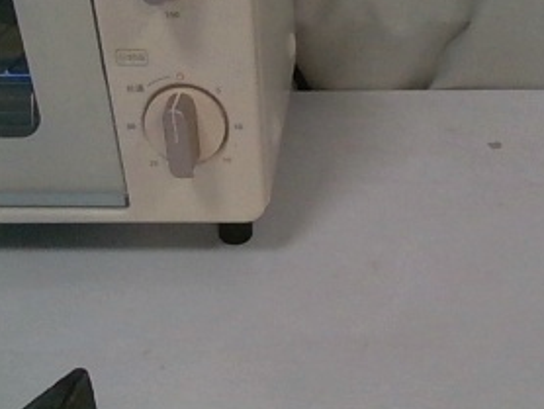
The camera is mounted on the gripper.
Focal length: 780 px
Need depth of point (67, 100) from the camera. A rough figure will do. 14 in.
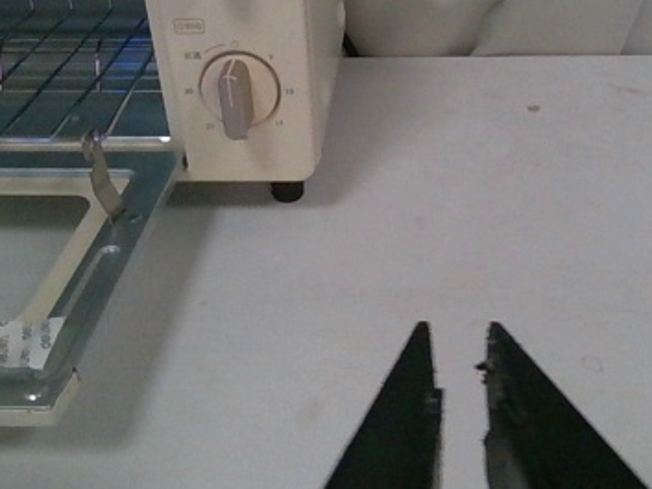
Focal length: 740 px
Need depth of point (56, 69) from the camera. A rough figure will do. 18 in.
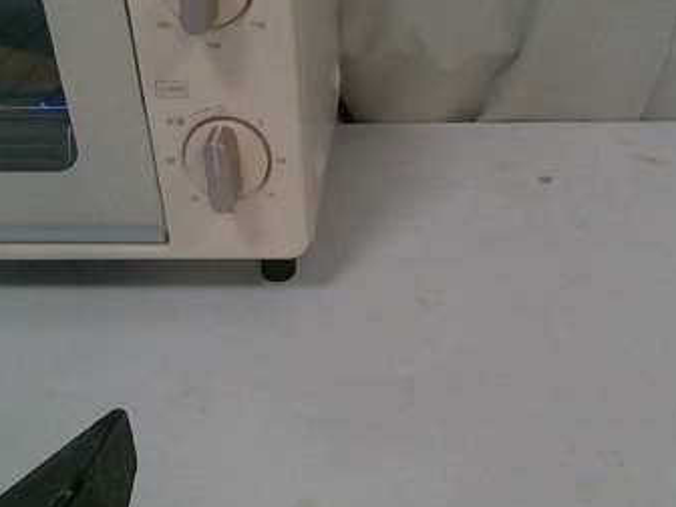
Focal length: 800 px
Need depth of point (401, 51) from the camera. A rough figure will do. 21 in.
